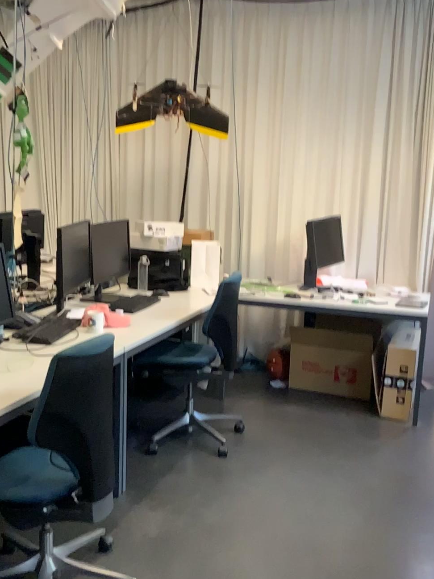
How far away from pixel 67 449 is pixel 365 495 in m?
1.71

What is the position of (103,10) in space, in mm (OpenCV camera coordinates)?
(-637, -1570, 4042)

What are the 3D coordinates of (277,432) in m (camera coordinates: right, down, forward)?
(0.37, 0.86, 4.29)

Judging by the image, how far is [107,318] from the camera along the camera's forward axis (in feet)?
12.2

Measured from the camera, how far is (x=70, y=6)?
12.9 ft

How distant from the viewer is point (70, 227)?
3.69 meters

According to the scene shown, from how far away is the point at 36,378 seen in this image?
269cm

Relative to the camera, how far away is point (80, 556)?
8.97 feet

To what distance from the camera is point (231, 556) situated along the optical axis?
2859mm

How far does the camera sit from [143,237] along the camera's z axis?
491cm

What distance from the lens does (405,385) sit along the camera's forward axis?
4548 millimetres

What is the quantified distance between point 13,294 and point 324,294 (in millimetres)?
2131

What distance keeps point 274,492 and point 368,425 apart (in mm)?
1192

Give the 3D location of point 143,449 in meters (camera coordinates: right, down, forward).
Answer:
(-0.40, 0.87, 3.86)

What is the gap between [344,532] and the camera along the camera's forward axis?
3.09m
